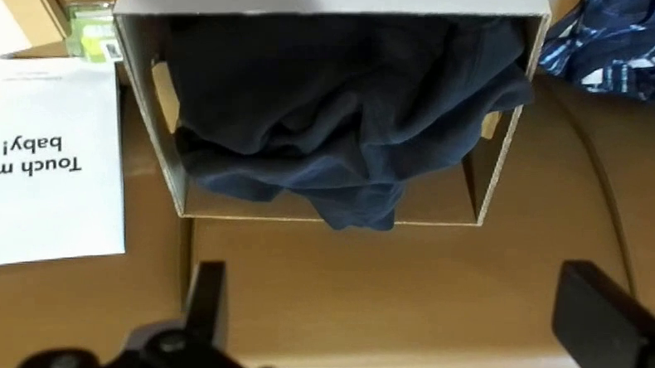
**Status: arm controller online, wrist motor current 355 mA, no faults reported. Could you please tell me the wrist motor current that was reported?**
The reported wrist motor current is 355 mA.

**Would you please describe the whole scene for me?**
An open cardboard box holding a dark, crumpled piece of fabric rests on a brown, padded-looking surface with seams. A white sheet with upside-down printed text lies on the left, and a blue and white patterned cloth is in the upper right corner. Black gripper parts are visible at the bottom left and bottom right.

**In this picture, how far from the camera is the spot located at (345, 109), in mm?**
Roughly 559 mm.

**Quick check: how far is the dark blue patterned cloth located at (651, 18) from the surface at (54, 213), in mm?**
848 mm

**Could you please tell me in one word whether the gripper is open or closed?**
Open

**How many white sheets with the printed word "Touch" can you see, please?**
There is one white sheet with the word "Touch" printed on it.

